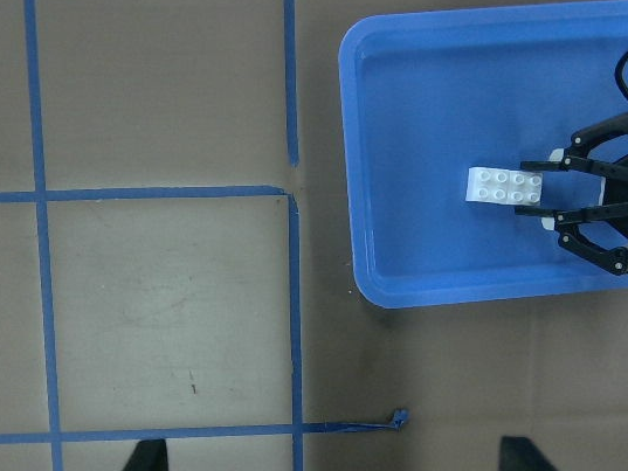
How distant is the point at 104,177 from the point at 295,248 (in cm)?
19.4

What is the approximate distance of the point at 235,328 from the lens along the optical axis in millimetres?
529

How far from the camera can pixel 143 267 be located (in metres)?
0.52

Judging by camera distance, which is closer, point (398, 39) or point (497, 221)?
point (398, 39)

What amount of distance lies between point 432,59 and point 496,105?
7.7cm

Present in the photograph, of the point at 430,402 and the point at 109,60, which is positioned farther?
the point at 430,402

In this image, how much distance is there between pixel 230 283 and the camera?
1.724 feet

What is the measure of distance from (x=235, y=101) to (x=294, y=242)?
0.477ft

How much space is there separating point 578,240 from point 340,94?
247 millimetres

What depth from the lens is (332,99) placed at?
1.709ft

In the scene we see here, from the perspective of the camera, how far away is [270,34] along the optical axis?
51.3 centimetres

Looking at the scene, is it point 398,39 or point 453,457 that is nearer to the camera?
point 398,39

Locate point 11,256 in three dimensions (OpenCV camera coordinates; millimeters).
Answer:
(-290, 20, 509)

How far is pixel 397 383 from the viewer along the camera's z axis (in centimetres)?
54.4

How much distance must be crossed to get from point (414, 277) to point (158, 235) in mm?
253

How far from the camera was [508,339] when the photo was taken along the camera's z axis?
0.55 m

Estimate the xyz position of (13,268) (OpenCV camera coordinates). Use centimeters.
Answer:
(-28.8, 3.1, 51.0)

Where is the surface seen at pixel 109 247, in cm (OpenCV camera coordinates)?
(-19.7, 1.1, 51.5)

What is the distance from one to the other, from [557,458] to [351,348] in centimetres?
24.4

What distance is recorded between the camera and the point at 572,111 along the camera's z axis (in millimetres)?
537

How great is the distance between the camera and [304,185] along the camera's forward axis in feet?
1.72
